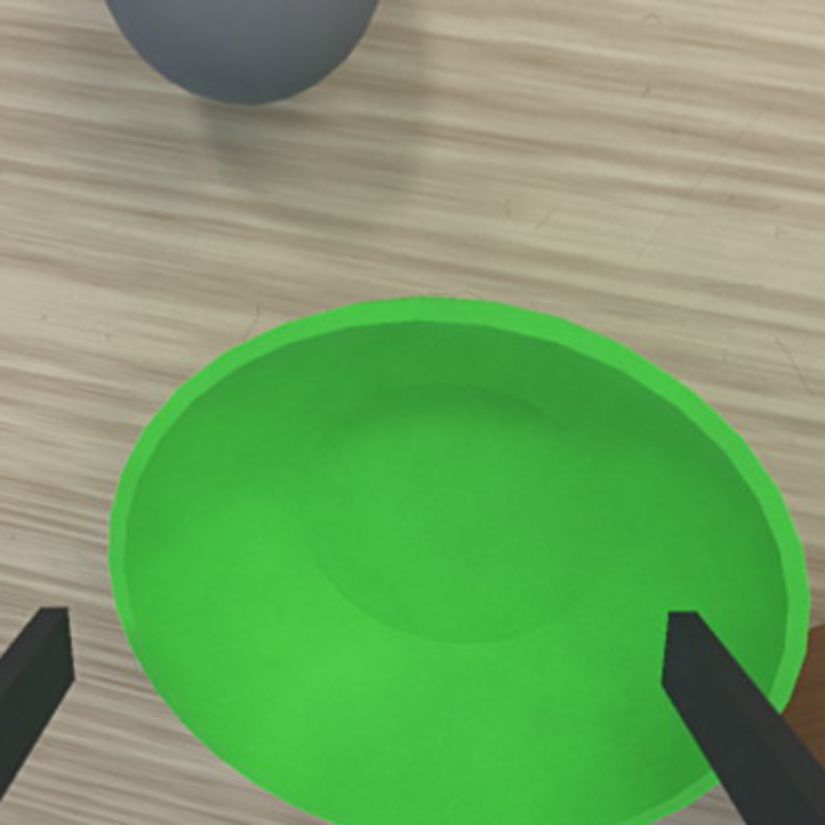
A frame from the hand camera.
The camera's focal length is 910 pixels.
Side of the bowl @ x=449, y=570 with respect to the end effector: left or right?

right

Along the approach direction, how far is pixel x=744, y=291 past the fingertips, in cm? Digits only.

2.1

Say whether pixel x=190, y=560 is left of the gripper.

yes

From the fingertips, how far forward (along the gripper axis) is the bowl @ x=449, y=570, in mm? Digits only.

41

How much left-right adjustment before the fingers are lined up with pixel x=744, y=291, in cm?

right: 6.2

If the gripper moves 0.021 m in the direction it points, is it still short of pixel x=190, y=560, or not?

yes

